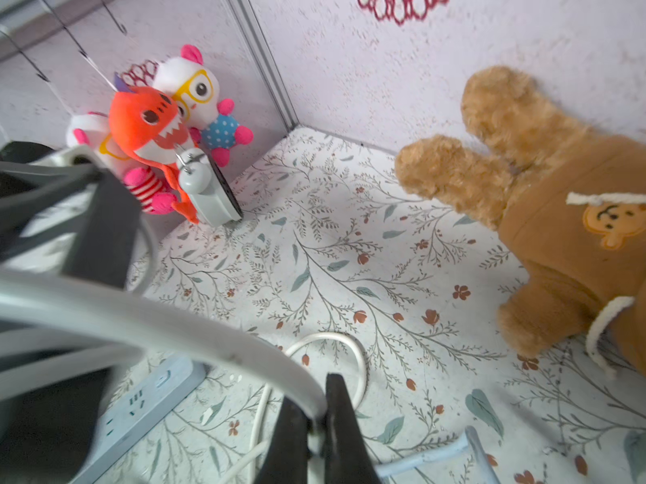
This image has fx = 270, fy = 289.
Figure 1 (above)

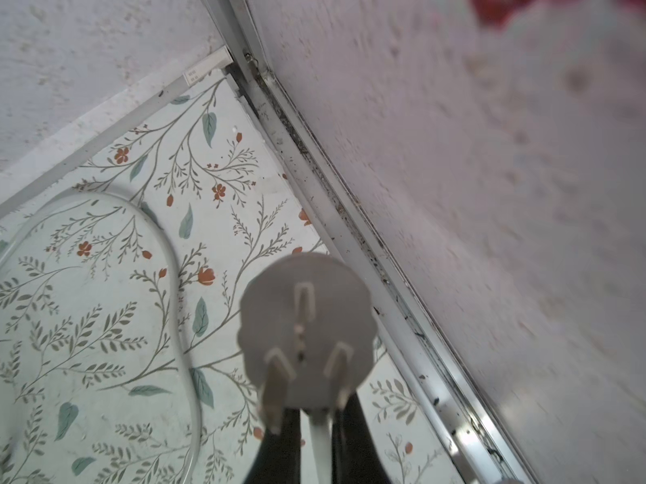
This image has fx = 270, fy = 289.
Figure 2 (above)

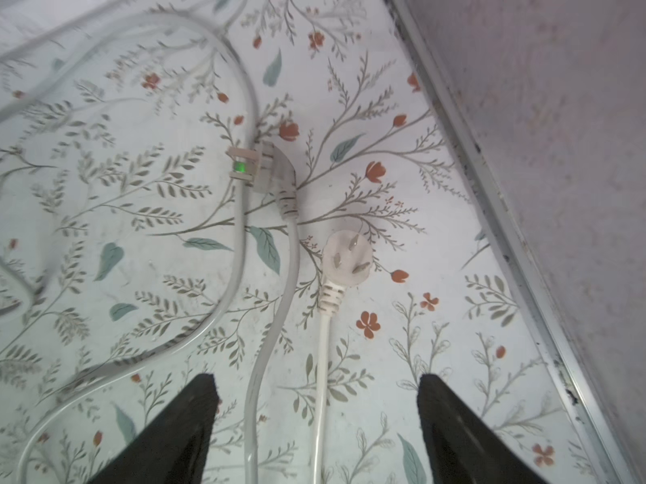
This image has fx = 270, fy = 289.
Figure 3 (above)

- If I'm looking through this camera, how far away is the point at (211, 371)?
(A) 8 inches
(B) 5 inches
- (A) 8 inches
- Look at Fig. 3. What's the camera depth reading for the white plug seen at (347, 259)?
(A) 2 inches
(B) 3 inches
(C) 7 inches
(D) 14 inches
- (C) 7 inches
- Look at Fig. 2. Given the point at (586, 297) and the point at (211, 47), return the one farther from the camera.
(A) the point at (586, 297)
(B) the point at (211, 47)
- (B) the point at (211, 47)
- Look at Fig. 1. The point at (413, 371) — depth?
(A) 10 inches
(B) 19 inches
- (A) 10 inches
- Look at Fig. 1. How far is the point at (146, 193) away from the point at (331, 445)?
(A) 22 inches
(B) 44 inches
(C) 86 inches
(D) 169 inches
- (A) 22 inches
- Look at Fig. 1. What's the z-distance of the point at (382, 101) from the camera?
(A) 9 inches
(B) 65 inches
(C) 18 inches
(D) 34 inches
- (C) 18 inches
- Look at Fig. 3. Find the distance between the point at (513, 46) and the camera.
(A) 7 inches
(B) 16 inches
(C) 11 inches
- (A) 7 inches
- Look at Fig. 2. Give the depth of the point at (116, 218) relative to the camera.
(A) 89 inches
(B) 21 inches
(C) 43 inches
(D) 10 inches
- (D) 10 inches
